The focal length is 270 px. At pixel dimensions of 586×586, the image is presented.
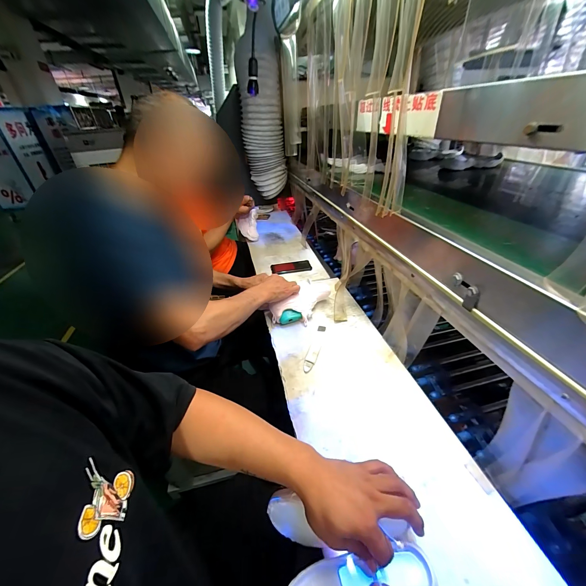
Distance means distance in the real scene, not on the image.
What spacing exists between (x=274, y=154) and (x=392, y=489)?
5.144ft

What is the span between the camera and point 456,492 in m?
0.44

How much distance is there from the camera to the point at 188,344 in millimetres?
535

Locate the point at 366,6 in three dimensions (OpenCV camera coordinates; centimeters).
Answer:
(14.8, -58.0, 54.4)

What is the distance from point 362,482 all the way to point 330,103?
124.8 cm

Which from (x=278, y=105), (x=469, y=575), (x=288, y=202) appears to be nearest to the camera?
(x=469, y=575)

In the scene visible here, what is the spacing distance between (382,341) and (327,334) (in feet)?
0.48

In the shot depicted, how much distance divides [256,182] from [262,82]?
0.48 m

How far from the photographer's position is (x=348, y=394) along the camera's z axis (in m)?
0.59

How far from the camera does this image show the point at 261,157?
1491mm

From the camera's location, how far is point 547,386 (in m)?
0.34

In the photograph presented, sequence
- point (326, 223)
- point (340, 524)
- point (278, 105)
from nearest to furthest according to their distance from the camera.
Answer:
point (340, 524) → point (278, 105) → point (326, 223)

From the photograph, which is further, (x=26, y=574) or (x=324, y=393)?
(x=324, y=393)

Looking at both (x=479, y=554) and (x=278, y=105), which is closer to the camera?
(x=479, y=554)

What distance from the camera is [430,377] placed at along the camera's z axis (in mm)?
666

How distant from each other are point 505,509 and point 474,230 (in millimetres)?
510

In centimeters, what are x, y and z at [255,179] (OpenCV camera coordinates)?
(-22.1, -67.1, 159.3)

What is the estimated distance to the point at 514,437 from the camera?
1.341ft

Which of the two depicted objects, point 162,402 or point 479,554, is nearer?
point 162,402

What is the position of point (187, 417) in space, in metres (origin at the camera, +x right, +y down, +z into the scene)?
(-0.151, 0.178, 0.383)

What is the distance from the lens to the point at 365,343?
710mm

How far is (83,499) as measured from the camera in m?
0.20

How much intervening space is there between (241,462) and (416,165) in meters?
1.32
